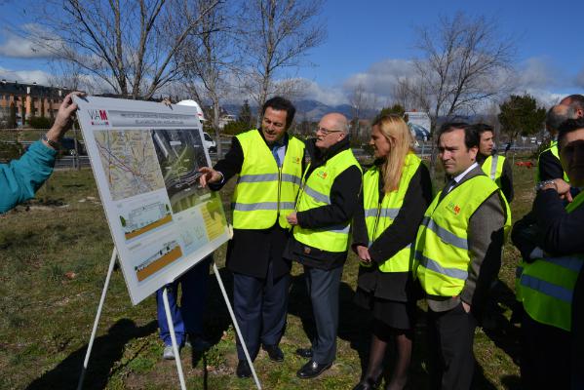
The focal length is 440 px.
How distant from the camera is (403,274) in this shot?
322 cm

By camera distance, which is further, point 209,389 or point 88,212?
point 88,212

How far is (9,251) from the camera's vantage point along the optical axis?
719cm

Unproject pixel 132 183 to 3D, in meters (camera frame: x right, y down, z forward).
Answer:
(-0.99, -0.07, 2.71)

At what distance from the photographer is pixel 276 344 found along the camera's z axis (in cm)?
416

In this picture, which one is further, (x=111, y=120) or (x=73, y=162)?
(x=73, y=162)

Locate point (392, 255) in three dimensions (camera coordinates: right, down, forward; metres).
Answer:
(0.74, 0.45, 3.22)

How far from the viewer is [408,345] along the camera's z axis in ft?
11.0

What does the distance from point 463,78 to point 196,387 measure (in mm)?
15024

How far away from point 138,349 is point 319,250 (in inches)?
82.0

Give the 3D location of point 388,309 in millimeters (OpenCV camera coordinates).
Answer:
(724, 859, 3282)

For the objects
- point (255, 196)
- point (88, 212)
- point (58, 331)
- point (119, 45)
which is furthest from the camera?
point (88, 212)

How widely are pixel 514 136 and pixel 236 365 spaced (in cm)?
2817

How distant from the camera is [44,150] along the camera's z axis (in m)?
2.27

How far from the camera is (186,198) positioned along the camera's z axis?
329 cm

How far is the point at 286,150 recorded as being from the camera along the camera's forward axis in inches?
153

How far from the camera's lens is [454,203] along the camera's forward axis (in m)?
2.67

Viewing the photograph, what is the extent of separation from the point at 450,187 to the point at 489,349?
2.39 metres

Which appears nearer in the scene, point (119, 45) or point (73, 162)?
point (119, 45)

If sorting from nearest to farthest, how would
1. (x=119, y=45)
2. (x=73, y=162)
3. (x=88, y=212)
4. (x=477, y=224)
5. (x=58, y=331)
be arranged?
(x=477, y=224), (x=58, y=331), (x=119, y=45), (x=88, y=212), (x=73, y=162)

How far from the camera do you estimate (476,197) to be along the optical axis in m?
2.58

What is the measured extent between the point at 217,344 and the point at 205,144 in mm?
2002

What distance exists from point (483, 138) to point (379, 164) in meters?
1.75
